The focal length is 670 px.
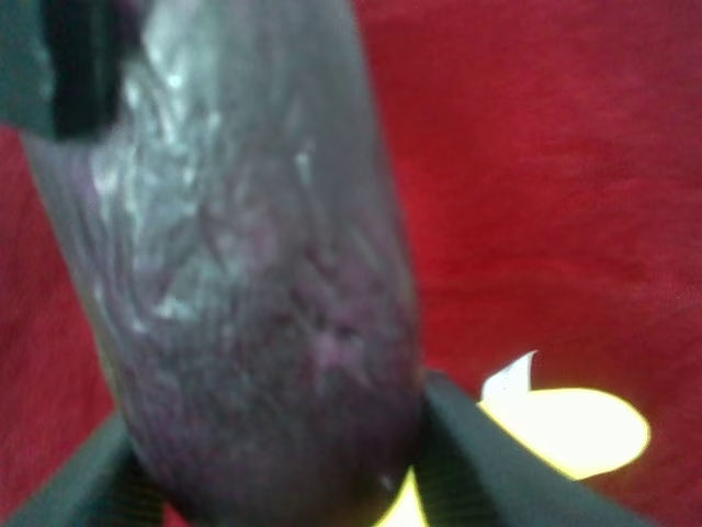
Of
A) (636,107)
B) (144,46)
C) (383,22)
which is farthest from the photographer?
(383,22)

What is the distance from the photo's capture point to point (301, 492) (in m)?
0.090

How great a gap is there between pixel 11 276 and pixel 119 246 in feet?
1.326

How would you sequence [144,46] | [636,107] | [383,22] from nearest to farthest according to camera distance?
[144,46] < [636,107] < [383,22]

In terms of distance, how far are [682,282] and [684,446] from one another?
0.273ft

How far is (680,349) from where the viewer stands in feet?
1.065

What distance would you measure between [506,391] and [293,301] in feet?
0.793

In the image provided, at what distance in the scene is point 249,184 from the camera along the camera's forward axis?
7.4 centimetres

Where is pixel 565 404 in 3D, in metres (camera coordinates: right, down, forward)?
(0.090, 0.055, 0.293)

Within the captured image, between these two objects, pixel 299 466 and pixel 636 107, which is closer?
pixel 299 466

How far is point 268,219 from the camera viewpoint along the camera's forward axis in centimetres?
7.6

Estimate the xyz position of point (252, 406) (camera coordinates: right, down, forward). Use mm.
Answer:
(-13, 16, 84)

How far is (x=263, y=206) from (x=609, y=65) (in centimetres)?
39.4

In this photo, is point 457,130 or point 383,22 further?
point 383,22

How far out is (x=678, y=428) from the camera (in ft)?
1.010

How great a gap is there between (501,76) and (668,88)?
0.318 feet

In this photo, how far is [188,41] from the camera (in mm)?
69

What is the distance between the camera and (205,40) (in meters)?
0.069

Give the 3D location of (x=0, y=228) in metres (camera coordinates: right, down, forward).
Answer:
(-0.237, -0.032, 0.452)

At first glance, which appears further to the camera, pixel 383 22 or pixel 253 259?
pixel 383 22

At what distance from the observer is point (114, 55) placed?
7.0 cm

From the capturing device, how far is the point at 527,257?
0.364 meters

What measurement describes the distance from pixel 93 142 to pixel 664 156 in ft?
1.202
